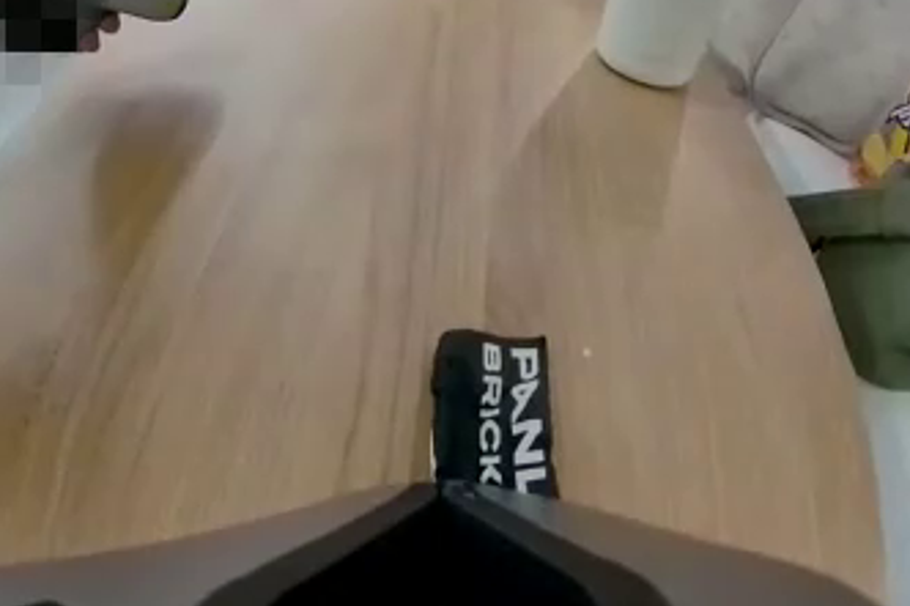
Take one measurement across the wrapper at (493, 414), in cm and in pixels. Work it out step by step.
Physical size: about 3.7 cm
Endpoints: (434, 414), (549, 414)
Size in pixels = 549 - 434 = 115 px
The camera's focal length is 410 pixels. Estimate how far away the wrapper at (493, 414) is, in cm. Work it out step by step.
Depth = focal length * physical size / size in pixels = 410 * 3.7 / 115 = 13.2 cm
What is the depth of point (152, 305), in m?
0.15
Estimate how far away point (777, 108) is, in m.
0.33
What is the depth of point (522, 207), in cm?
17.6
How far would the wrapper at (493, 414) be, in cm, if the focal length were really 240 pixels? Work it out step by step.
Depth = focal length * physical size / size in pixels = 240 * 3.7 / 115 = 7.7 cm
